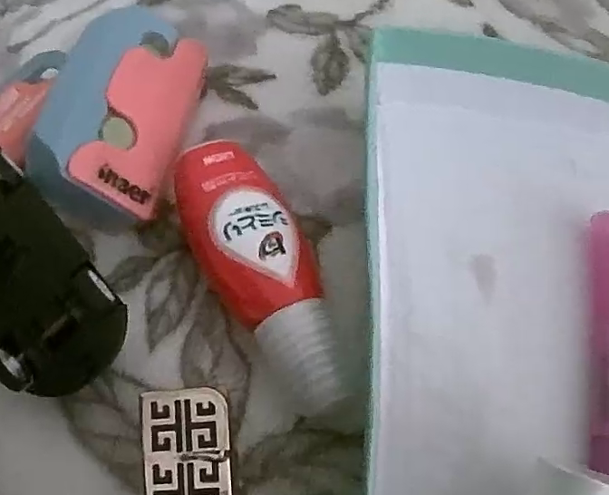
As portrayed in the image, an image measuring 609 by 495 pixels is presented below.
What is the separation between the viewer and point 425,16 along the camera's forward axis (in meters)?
0.205

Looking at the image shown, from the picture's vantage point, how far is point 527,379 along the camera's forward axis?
13.2 cm

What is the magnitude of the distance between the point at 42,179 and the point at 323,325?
0.080 meters

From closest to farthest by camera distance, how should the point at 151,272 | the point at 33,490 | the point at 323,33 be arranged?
the point at 33,490 → the point at 151,272 → the point at 323,33

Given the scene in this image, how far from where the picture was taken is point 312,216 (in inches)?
6.22

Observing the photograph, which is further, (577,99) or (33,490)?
(577,99)

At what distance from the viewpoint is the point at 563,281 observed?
146mm

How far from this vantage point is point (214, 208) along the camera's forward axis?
0.445ft

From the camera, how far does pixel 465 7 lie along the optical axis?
0.209m

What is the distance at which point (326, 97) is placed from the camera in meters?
0.181

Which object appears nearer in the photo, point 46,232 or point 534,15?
point 46,232

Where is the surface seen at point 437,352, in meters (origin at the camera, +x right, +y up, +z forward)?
(0.034, -0.025, 0.136)

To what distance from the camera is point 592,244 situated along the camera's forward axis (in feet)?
0.488

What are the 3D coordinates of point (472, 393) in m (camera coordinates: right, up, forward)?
(0.042, -0.033, 0.131)

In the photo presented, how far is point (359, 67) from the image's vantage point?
189mm

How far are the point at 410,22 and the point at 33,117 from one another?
0.139 m

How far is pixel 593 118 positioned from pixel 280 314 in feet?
0.424

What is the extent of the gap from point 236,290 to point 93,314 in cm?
3.4

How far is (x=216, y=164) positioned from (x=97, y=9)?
0.123 metres

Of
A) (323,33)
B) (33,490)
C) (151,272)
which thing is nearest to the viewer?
(33,490)

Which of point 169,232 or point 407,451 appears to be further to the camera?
point 169,232

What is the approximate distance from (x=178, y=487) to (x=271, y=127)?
11.3 centimetres

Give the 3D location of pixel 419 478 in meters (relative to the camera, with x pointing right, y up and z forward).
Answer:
(0.028, -0.052, 0.120)
